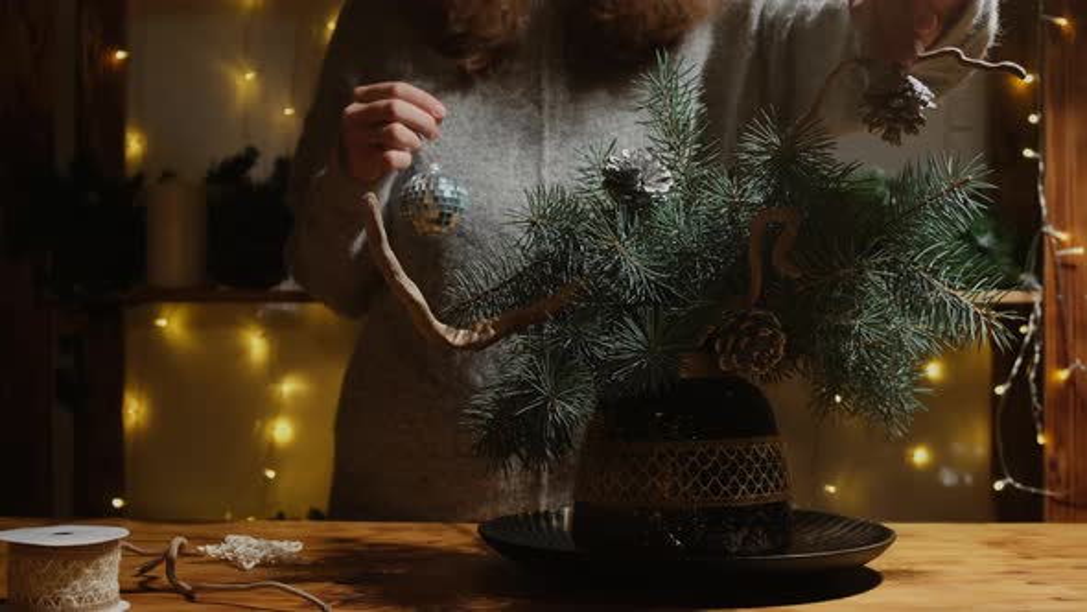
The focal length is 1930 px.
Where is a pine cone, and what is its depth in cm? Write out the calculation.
Pixel: (896, 105)
Endpoints: (881, 137), (911, 74)
Size in the image = √((911 - 881)² + (137 - 74)²) = 70 px
True size ≈ 5.7 cm
Depth = focal length × true size / size in the image = 1930 × 5.7 / 70 = 157.2 cm
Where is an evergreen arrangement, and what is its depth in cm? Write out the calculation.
Pixel: (726, 273)
Endpoints: (444, 312), (986, 257)
Size in the image = √((986 - 444)² + (312 - 257)²) = 545 px
True size ≈ 44.8 cm
Depth = focal length × true size / size in the image = 1930 × 44.8 / 545 = 158.6 cm
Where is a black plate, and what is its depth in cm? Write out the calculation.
Pixel: (800, 557)
Endpoints: (479, 535), (888, 546)
Size in the image = √((888 - 479)² + (546 - 535)²) = 409 px
True size ≈ 34.0 cm
Depth = focal length × true size / size in the image = 1930 × 34.0 / 409 = 160.4 cm
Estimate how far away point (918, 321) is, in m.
1.601
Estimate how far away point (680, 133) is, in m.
1.635
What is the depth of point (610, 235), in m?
1.572
